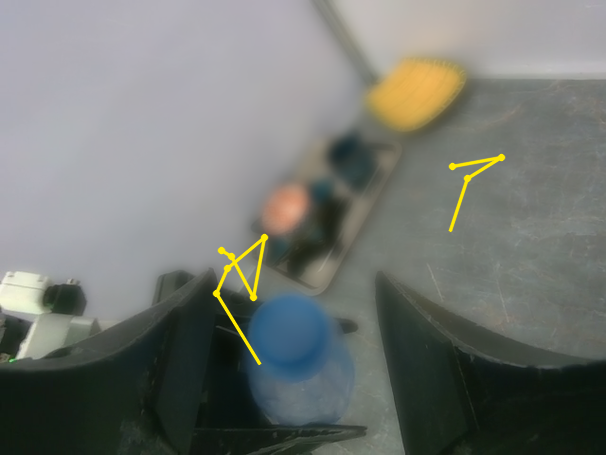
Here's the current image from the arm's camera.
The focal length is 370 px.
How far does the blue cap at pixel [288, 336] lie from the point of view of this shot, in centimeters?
15.3
